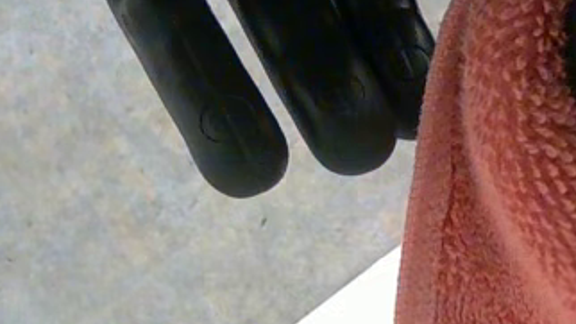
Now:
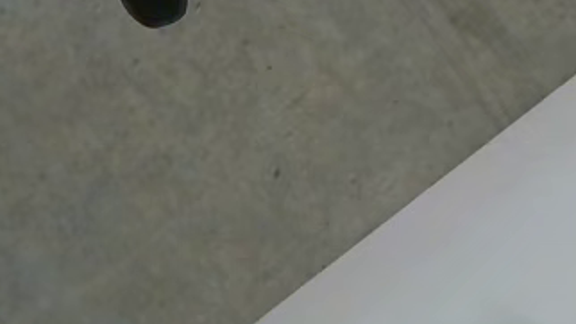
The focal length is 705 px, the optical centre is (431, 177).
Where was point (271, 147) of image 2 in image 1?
[259, 196]
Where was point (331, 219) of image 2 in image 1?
[316, 266]
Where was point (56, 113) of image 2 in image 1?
[46, 160]
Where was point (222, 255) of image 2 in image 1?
[207, 301]
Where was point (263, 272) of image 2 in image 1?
[247, 318]
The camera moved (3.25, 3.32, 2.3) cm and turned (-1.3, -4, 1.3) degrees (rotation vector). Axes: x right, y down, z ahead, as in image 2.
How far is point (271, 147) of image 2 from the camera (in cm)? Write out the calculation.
In image 1: (259, 196)
Lens distortion: small
With the camera's turn undone = (259, 196) rotated by (1.3, 4, -1.3) degrees = (311, 183)
Shift in x = 311 - 271 = 40 px
Pixels from centre = 311 - 431 = -120 px
Depth = (focal length * move right - pixels from centre * move ahead) / shift = (705 * 3.25 - (-120) * 2.3) / 40 = (2291.25 - (-276)) / 40 = 2567.25 / 40 = 64.2 cm
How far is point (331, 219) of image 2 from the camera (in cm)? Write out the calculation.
In image 1: (316, 266)
Lens distortion: small
With the camera's turn undone = (316, 266) rotated by (1.3, 4, -1.3) degrees = (368, 251)
Shift in x = 368 - 331 = 37 px
Pixels from centre = 368 - 431 = -63 px
Depth = (focal length * move right - pixels from centre * move ahead) / shift = (705 * 3.25 - (-63) * 2.3) / 37 = (2291.25 - (-144.9)) / 37 = 2436.15 / 37 = 65.8 cm
